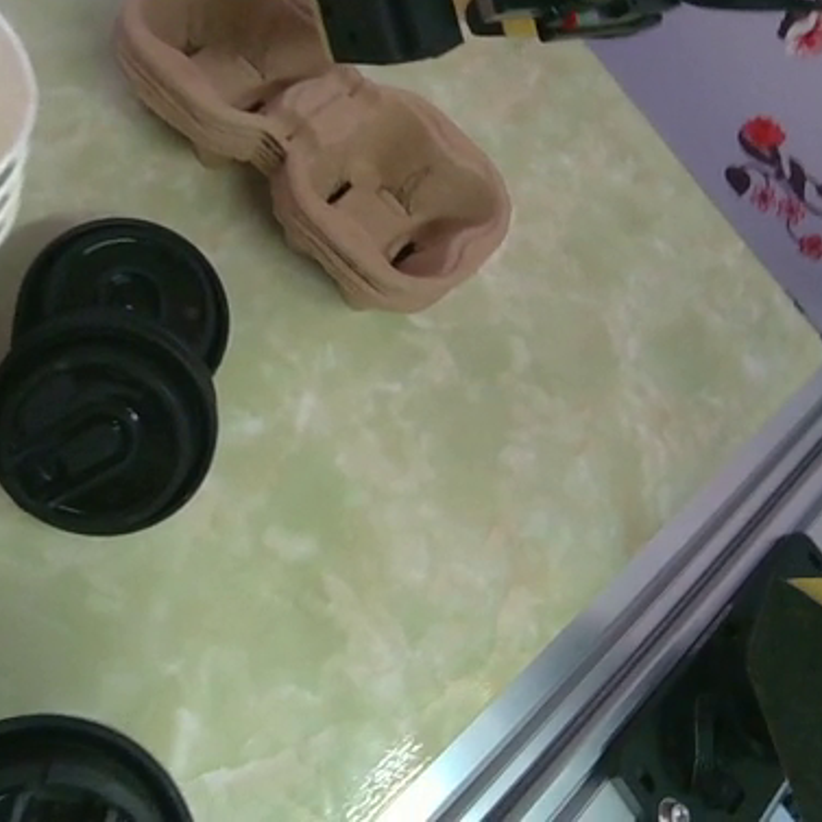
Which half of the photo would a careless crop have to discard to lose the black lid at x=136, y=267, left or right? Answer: left
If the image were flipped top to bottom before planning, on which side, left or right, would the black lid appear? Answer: left
